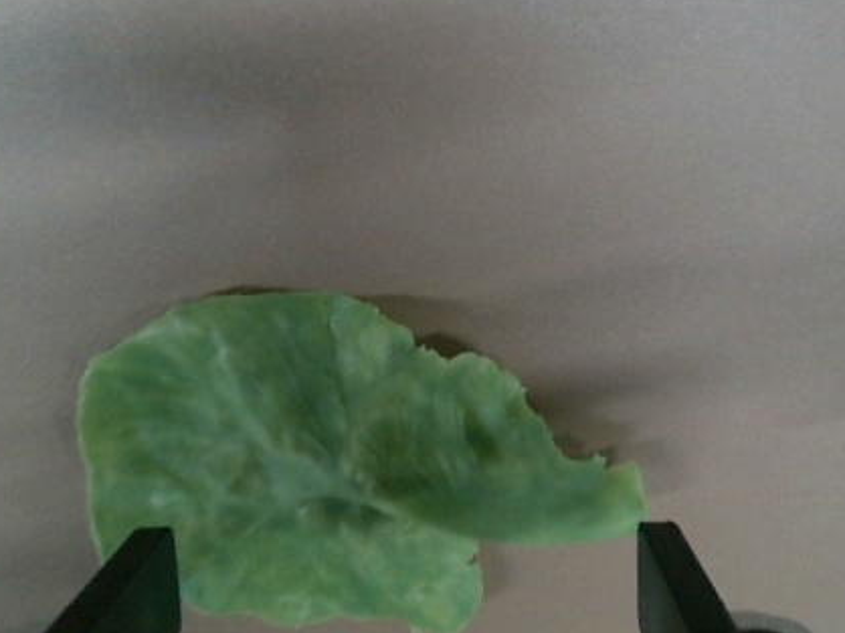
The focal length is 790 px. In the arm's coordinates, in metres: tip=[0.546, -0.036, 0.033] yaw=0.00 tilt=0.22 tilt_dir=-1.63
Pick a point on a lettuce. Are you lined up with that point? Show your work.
Lettuce: pixel (330, 482)
Where the gripper would land: (418, 442)
Error right in the image ≈ -0.024 m
Error up in the image ≈ -0.014 m
Image right, in the arm's axes = (cos(yaw), sin(yaw)) = (cos(0.00), sin(0.00)) = (1.000, 0.000)
Image up, in the arm's axes = (-sin(yaw), cos(yaw)) = (0.000, 1.000)
Move = error right × image right + error up × image up = -0.024 × (1.000, 0.000) + (-0.014) × (0.000, 1.000) = (-0.024, -0.014) m
Target = tip + move = (0.546, -0.036) + (-0.024, -0.014) = (0.522, -0.050) m
Length of the move = √((-0.024)² + (-0.014)²) = 0.028 m
Lined up (within 0.02 m)? 0.028 ≥ 0.02, so no
